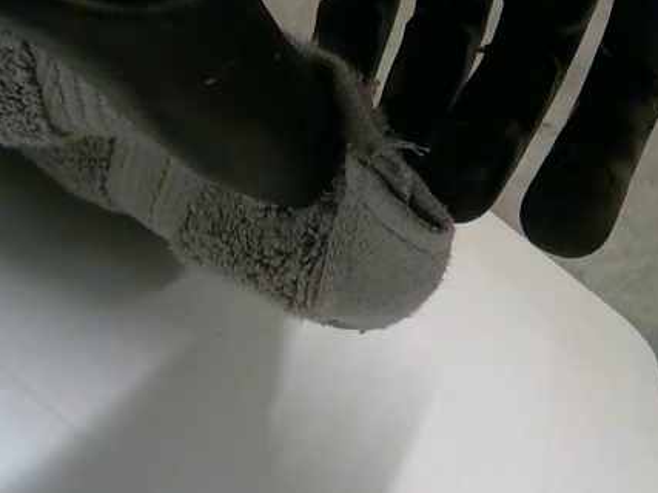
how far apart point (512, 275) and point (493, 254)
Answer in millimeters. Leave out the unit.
26
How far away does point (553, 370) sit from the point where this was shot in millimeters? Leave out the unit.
436
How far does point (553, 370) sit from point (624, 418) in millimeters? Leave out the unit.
72
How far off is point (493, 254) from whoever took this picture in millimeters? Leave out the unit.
555
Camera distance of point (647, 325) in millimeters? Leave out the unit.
647
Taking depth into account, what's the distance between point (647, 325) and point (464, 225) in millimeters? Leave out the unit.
265
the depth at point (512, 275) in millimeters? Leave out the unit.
544
